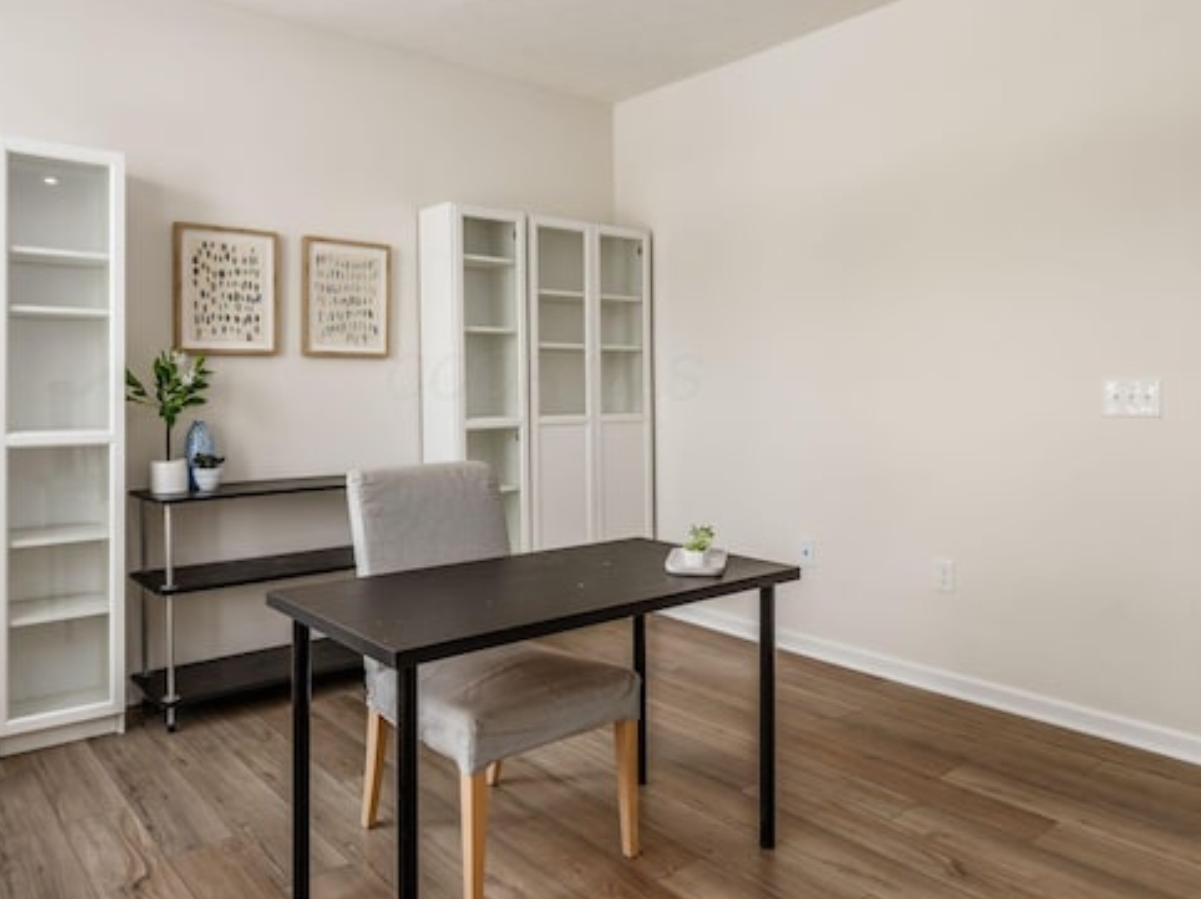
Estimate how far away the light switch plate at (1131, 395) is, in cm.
290.4
